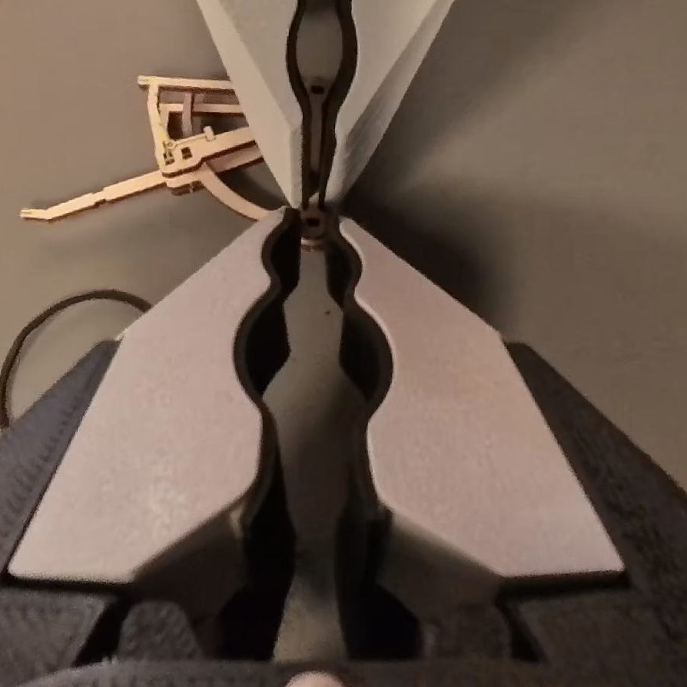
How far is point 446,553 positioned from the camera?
0.069 metres

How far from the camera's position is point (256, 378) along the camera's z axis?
99 mm

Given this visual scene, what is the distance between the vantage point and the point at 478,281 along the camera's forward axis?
158 mm

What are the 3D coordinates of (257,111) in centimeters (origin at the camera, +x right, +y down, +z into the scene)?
(-2.0, -5.3, 13.6)

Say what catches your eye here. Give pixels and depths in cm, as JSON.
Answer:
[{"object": "grey table", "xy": [623, 191], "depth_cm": 16.5}]

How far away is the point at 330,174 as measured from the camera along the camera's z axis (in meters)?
0.145

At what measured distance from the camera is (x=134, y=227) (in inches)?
6.27

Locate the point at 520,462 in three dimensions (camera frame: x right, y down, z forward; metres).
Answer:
(0.022, 0.014, 0.079)

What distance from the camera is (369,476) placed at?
3.03 inches

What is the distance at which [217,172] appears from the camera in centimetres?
16.1

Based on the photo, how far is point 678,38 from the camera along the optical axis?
17.7 cm
